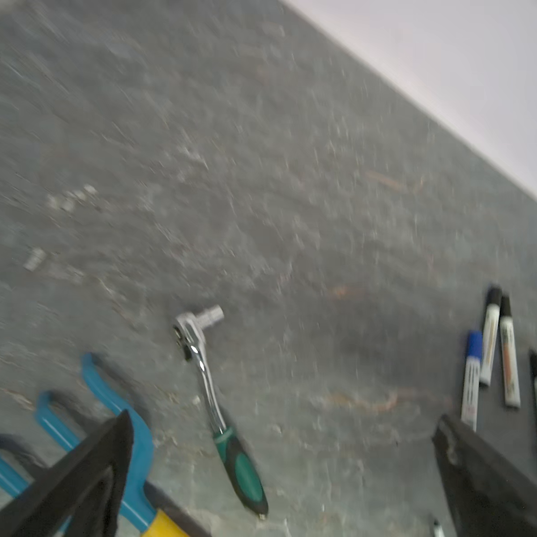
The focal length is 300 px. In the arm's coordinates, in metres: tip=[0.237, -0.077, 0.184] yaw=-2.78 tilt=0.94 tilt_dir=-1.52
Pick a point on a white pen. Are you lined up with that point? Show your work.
White pen: pixel (494, 295)
Going straight down, the gripper lands at: (188, 420)
Offset right in the image ≈ 0.377 m
Offset up in the image ≈ 0.133 m
Image right, in the arm's axes = (cos(yaw), sin(yaw)) = (cos(-2.78), sin(-2.78)) = (-0.935, -0.354)
Image up, in the arm's axes = (-sin(yaw), cos(yaw)) = (0.354, -0.935)
Move = offset right × image right + offset up × image up = 0.377 × (-0.935, -0.354) + 0.133 × (0.354, -0.935) = (-0.305, -0.258) m
Goal = tip + move = (0.237, -0.077) + (-0.305, -0.258) = (-0.068, -0.335) m
Distance to move = √((-0.305)² + (-0.258)²) = 0.399 m
Lined up (within 0.02 m)? 0.399 ≥ 0.02, so no
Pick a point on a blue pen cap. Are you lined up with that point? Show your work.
Blue pen cap: pixel (473, 343)
Going straight down, the gripper lands at: (188, 420)
Offset right in the image ≈ 0.318 m
Offset up in the image ≈ 0.071 m
Image right, in the arm's axes = (cos(yaw), sin(yaw)) = (cos(-2.78), sin(-2.78)) = (-0.935, -0.354)
Image up, in the arm's axes = (-sin(yaw), cos(yaw)) = (0.354, -0.935)
Move = offset right × image right + offset up × image up = 0.318 × (-0.935, -0.354) + 0.071 × (0.354, -0.935) = (-0.272, -0.179) m
Goal = tip + move = (0.237, -0.077) + (-0.272, -0.179) = (-0.035, -0.256) m
Distance to move = √((-0.272)² + (-0.179)²) = 0.326 m
Lined up (within 0.02 m)? 0.326 ≥ 0.02, so no
